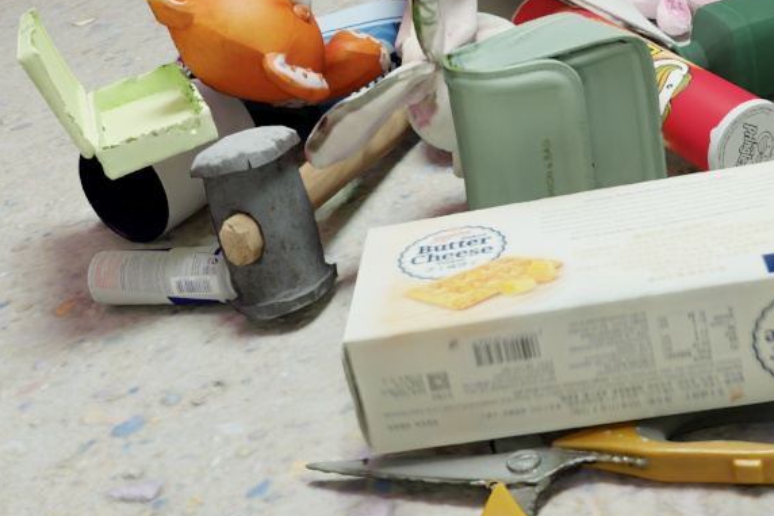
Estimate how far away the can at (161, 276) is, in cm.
72.1
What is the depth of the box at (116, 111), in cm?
74.2
